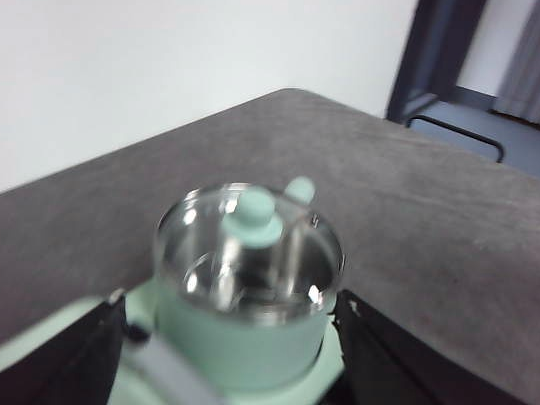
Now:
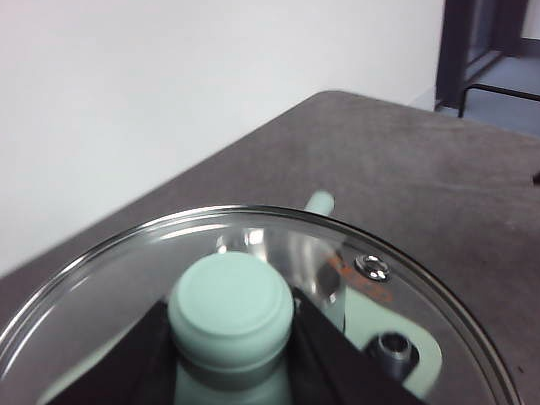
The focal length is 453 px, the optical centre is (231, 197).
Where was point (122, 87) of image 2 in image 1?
[74, 27]
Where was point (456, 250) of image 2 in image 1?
[426, 263]
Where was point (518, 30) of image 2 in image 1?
[454, 79]
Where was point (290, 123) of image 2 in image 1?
[253, 113]
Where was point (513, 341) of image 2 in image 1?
[490, 367]
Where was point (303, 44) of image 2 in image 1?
[276, 33]
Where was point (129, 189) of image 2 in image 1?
[63, 153]
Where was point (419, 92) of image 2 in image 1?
[372, 112]
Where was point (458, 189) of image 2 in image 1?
[425, 202]
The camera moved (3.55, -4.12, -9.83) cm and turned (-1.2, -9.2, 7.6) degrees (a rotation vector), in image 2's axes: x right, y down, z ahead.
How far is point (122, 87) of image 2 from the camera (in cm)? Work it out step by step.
In image 1: (74, 27)
Lens distortion: small
With the camera's turn undone = (74, 27) rotated by (1.2, 9.2, -7.6) degrees = (130, 41)
Parallax in y = 41 - 87 = -46 px
Pixels from centre = 41 - 197 = -156 px
Depth = (focal length * move down - pixels from centre * move ahead) / parallax = (453 * (-4.12) - (-156) * (-9.83)) / (-46) = (-1866.36 - 1533.48) / (-46) = -3399.84 / (-46) = 73.9 cm
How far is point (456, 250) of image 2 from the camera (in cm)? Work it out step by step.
In image 1: (426, 263)
Lens distortion: small
With the camera's turn undone = (426, 263) rotated by (1.2, 9.2, -7.6) degrees = (526, 225)
Parallax in x = 526 - 456 = 70 px
Pixels from centre = 526 - 231 = 295 px
Depth = (focal length * move right - pixels from centre * move ahead) / parallax = (453 * 3.55 - 295 * (-9.83)) / 70 = (1608.15 - (-2899.85)) / 70 = 4508 / 70 = 64.4 cm
